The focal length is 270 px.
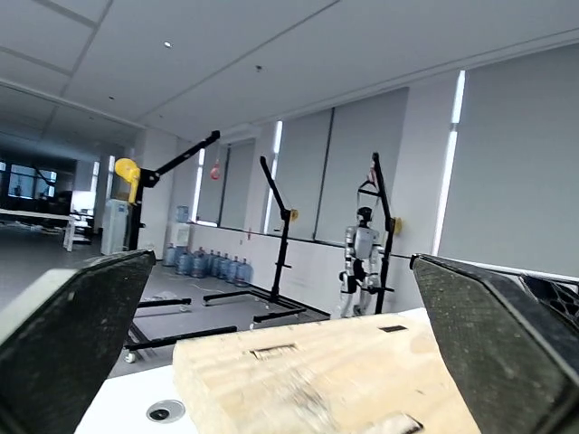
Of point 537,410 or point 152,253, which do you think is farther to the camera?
point 152,253

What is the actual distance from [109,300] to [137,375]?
1.777 feet

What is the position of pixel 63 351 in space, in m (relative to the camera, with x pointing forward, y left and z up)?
(0.057, 0.047, -0.024)

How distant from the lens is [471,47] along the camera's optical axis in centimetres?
218.9

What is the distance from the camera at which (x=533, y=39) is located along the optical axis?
2010mm

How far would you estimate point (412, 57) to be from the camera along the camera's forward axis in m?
2.381

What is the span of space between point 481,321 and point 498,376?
1.1cm

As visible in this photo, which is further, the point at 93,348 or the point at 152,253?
the point at 152,253

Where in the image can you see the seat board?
(317, 376)

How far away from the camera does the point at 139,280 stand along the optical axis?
8.8 centimetres

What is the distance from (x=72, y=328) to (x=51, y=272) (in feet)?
0.050

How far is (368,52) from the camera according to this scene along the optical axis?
7.864 ft

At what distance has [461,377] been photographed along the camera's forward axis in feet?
0.229

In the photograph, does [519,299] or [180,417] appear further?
[180,417]

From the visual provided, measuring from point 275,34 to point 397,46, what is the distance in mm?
1023

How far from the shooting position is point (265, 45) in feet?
8.067

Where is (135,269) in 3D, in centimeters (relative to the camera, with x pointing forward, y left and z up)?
(8.5, 4.8, -1.0)

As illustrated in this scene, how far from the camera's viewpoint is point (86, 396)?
0.064 meters
